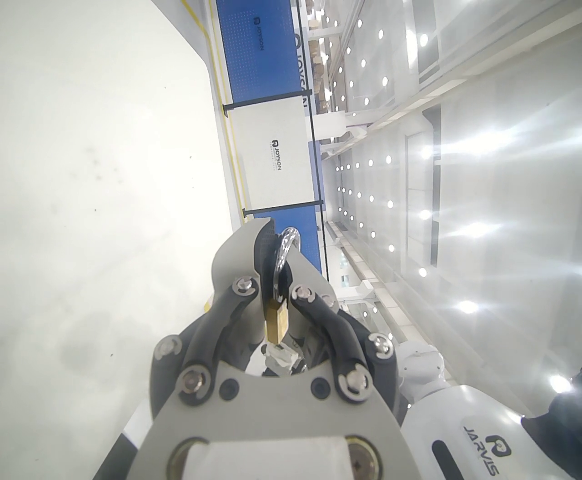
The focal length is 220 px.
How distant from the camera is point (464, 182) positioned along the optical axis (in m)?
3.50

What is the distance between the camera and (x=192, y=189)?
0.47 meters

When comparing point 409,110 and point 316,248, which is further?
point 409,110

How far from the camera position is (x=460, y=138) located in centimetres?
343.5

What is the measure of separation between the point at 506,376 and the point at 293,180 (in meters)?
4.47

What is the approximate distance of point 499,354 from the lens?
318.7 centimetres

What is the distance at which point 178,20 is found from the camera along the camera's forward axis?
5.797ft

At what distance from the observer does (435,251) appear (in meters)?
4.57

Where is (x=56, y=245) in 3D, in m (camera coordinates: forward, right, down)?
(0.186, -0.206, 0.005)

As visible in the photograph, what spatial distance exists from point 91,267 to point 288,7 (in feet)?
11.59

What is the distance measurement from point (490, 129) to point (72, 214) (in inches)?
175.95

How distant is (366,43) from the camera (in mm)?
5345

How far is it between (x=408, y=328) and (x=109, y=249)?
20.787 feet

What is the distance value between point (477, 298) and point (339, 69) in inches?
284.51

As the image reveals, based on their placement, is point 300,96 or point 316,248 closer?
point 300,96

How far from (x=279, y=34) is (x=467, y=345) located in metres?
5.77

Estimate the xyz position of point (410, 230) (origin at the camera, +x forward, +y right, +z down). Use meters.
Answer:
(5.120, 3.060, -0.224)

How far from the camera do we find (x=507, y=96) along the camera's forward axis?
2.54 meters

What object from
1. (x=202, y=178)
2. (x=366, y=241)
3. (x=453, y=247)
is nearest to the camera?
(x=202, y=178)

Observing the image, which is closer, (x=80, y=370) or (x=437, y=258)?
(x=80, y=370)

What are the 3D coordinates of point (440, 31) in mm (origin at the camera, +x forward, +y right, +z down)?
(3138, 2539, -3362)

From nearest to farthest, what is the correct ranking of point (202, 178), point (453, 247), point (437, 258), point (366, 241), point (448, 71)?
point (202, 178) < point (448, 71) < point (453, 247) < point (437, 258) < point (366, 241)

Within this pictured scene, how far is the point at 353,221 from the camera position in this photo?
8.25m
